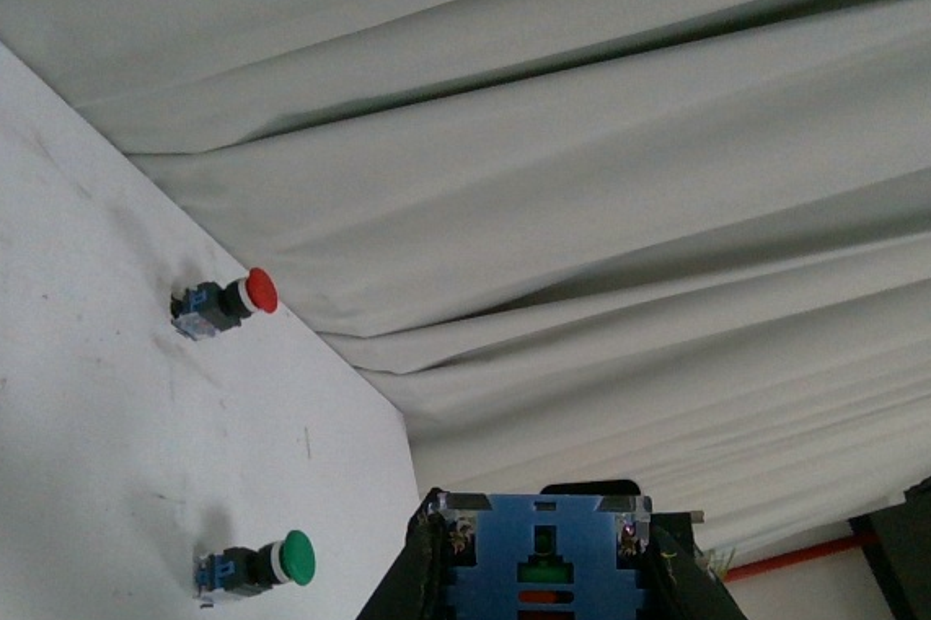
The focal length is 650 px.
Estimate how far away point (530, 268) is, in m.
0.709
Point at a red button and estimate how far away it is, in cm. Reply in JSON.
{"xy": [229, 302], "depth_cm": 49.6}
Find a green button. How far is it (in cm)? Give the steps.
Pixel: (261, 563)
Edge pixels: (192, 580), (315, 555)
Span in the image = √((315 − 192)² + (580 − 555)²) = 126 px
Real span ≈ 8.3 cm
Depth = focal length × real span ÷ span in the image = 650 × 8.3 ÷ 126 = 42.8 cm
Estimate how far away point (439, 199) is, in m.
0.585
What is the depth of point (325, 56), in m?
0.425
